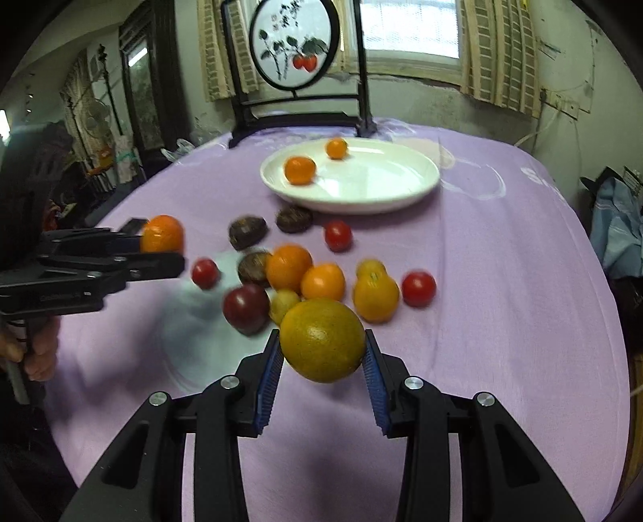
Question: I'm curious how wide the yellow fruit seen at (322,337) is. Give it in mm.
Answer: 36 millimetres

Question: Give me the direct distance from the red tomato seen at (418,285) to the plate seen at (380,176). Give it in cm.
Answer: 22.3 centimetres

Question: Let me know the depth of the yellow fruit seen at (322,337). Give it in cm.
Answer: 9.6 centimetres

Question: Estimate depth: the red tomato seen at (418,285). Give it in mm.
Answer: 188 millimetres

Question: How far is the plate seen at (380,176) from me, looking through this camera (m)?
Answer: 0.348 metres

